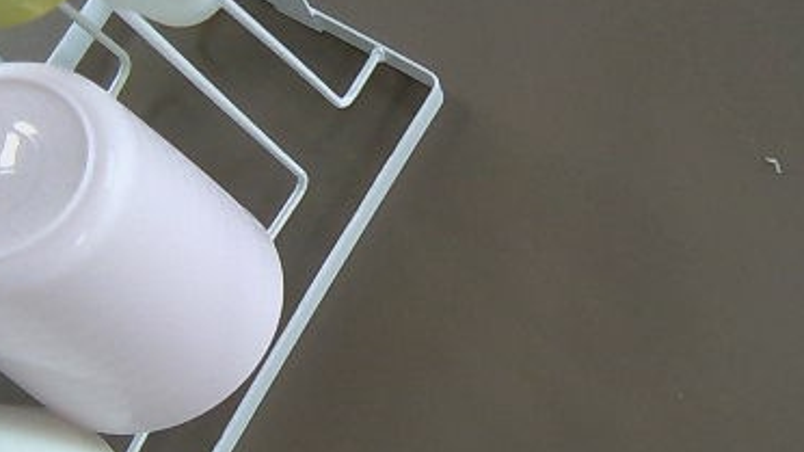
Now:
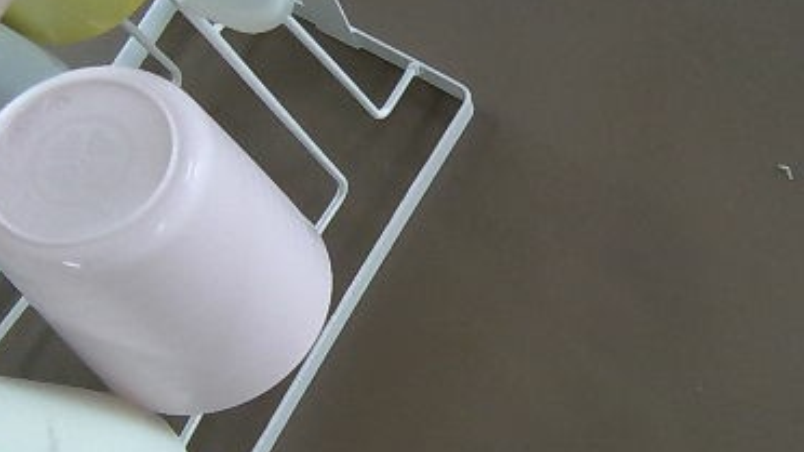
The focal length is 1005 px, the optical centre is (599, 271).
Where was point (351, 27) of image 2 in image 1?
[311, 9]
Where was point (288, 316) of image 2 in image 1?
[231, 329]
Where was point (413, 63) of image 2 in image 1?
[378, 48]
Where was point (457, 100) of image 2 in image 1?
[425, 87]
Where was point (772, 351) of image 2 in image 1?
[758, 356]
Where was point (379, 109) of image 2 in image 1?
[340, 97]
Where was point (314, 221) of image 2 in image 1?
[266, 220]
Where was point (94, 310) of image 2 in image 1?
[8, 332]
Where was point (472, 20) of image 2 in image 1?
[442, 1]
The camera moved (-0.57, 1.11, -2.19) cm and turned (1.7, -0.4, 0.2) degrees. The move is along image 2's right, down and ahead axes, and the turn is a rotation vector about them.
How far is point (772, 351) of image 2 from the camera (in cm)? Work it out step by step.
Match in image 1: (758, 356)
Lens distortion: small
With the camera's turn undone = (758, 356) rotated by (-1.7, 0.4, -0.2) degrees = (766, 386)
Parallax in y = 386 − 351 = 35 px
Pixels from centre = 386 − 271 = 115 px
Depth = (focal length × move down − pixels from centre × move ahead) / parallax = (1005 × 1.11 − 115 × (-2.19)) / 35 = (1115.55 − (-251.85)) / 35 = 1367.4 / 35 = 39.1 cm
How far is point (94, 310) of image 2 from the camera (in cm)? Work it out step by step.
Match in image 1: (8, 332)
Lens distortion: small
With the camera's turn undone = (8, 332) rotated by (-1.7, 0.4, -0.2) degrees = (16, 364)
Parallax in x = 16 − 94 = -78 px
Pixels from centre = 16 − 599 = -583 px
Depth = (focal length × move right − pixels from centre × move ahead) / parallax = (1005 × (-0.57) − (-583) × (-2.19)) / (-78) = (-572.85 − 1276.77) / (-78) = -1849.62 / (-78) = 23.7 cm
